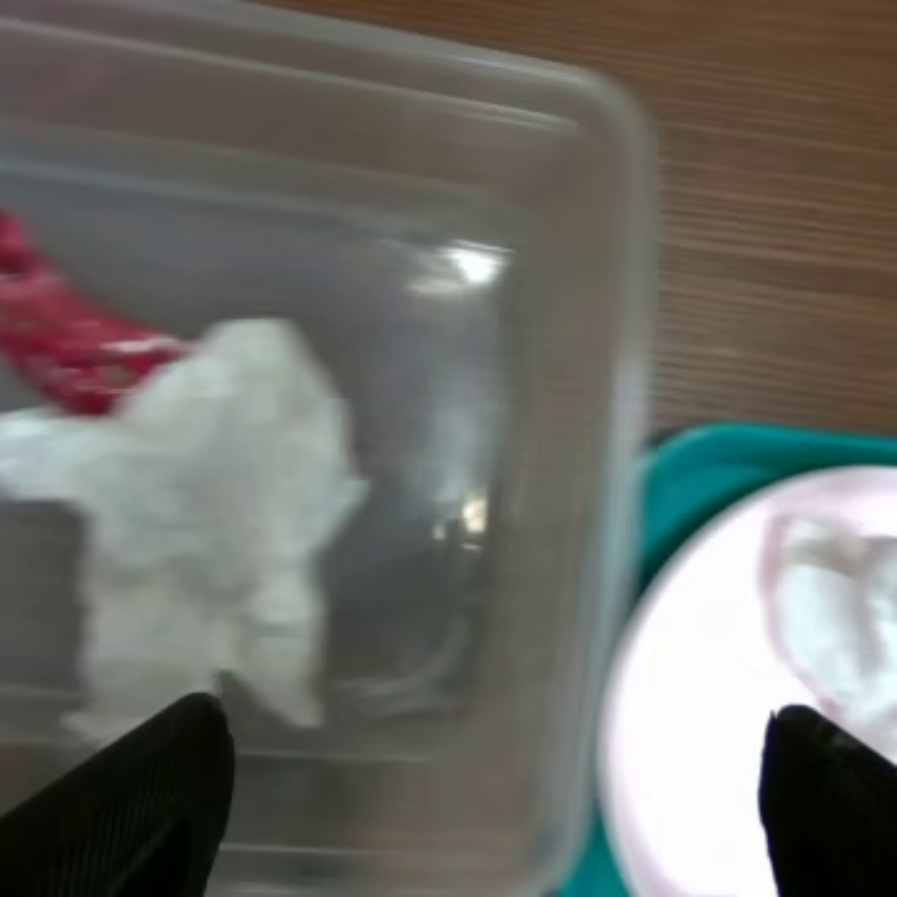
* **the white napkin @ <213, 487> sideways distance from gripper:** left by 8 cm
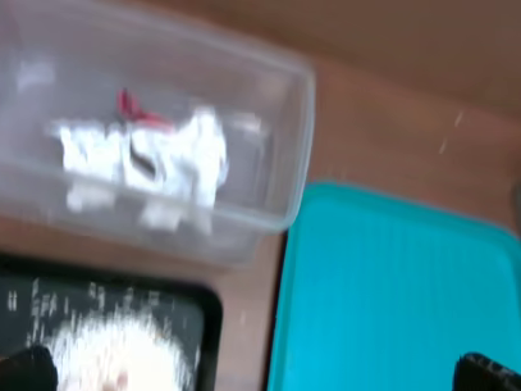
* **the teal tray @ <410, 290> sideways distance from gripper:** right by 17 cm
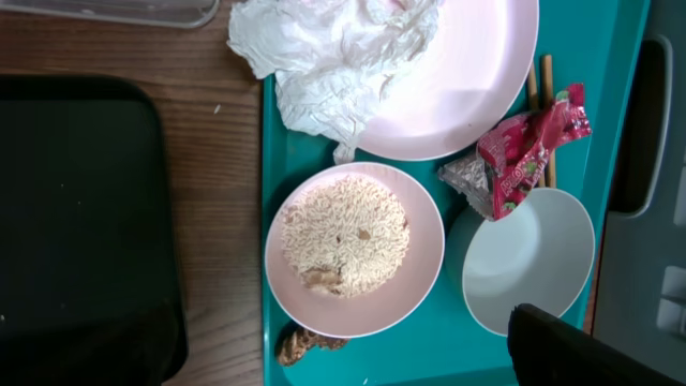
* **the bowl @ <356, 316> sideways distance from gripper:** right by 1 cm
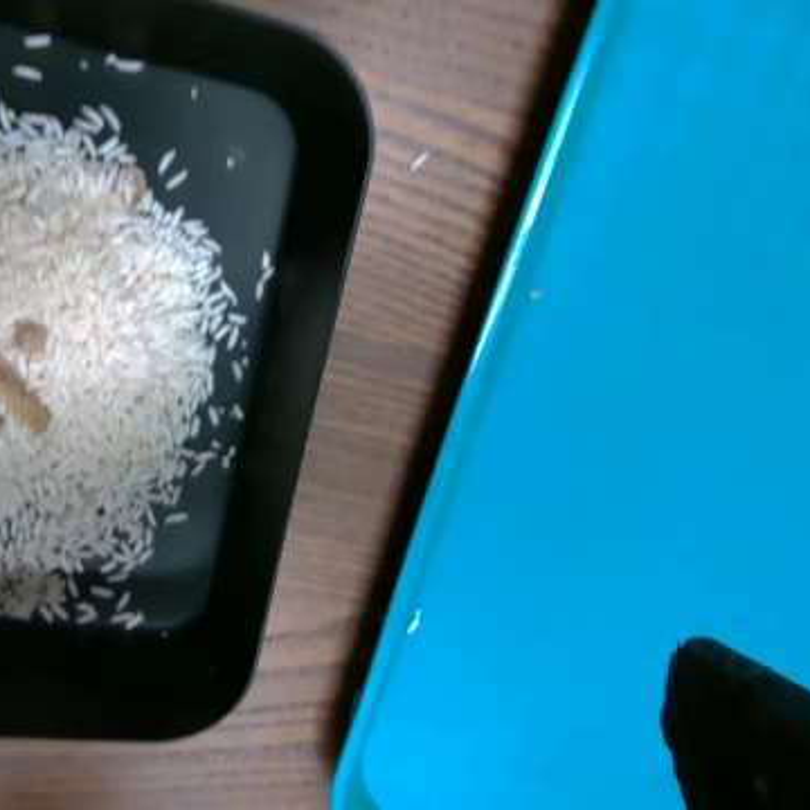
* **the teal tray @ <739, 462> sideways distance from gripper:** right by 16 cm
